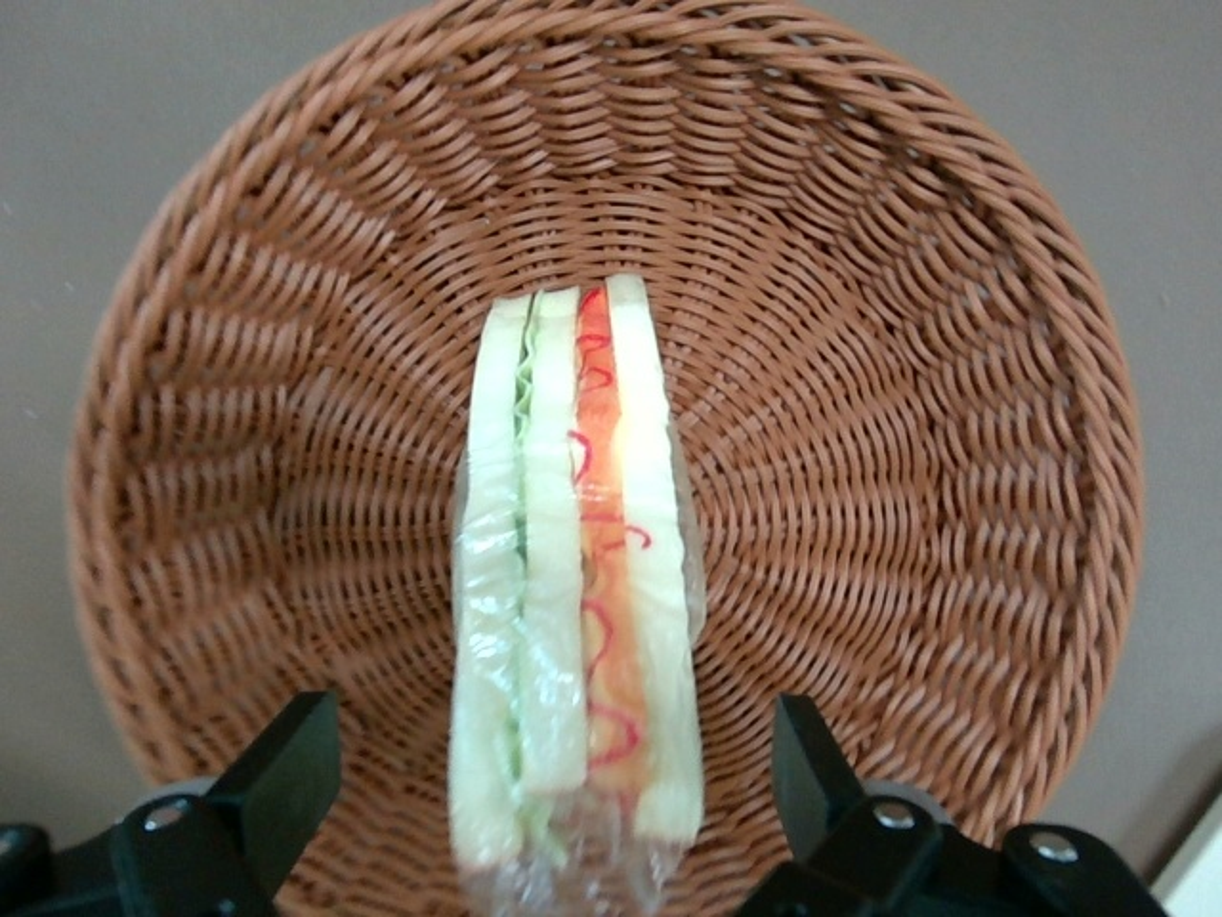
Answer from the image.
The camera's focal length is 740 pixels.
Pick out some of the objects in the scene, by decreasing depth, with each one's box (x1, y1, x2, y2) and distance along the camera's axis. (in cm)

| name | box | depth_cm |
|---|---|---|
| brown wicker basket | [71, 0, 1142, 913] | 24.4 |
| wrapped sandwich | [449, 275, 705, 915] | 13.6 |

